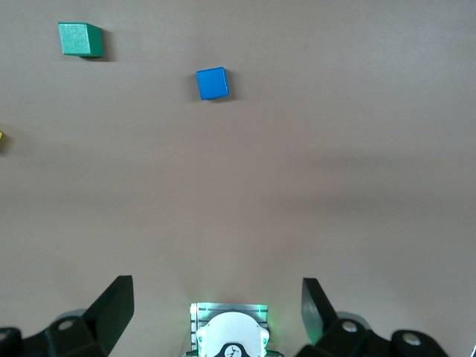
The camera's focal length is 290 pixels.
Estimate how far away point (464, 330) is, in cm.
75.5
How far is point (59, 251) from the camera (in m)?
0.674
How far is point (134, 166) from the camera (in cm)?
60.6
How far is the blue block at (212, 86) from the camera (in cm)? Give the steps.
True size ≈ 5.2 cm
Opposite edges: (209, 68), (215, 98)
Size in pixels = √((215 - 209)² + (98 - 68)²) = 31 px
Depth = focal length · true size / size in pixels = 290 · 5.2 / 31 = 48.6 cm
